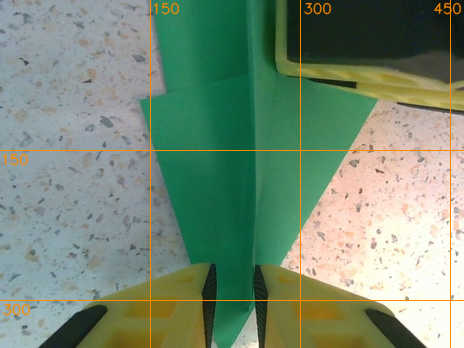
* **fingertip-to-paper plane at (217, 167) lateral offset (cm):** left: 0.7
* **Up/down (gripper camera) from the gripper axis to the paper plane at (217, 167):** up
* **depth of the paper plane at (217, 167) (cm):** 10.4
